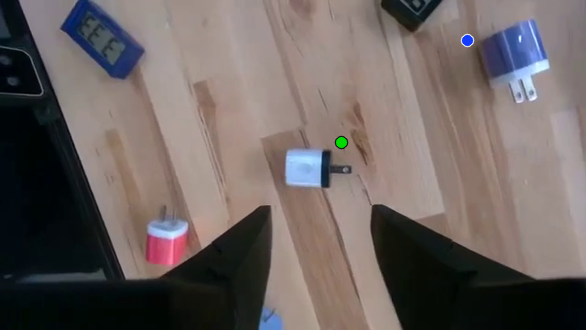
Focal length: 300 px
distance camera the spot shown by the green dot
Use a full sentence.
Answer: The camera sees the spot shown by the green dot at a depth of 25 centimeters.
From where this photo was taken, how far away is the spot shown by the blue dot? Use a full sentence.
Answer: In this image, the depth of the spot shown by the blue dot is roughly 22 centimeters.
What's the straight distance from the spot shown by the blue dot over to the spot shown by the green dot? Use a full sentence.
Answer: distance from the spot shown by the blue dot to the spot shown by the green dot is roughly 12 centimeters
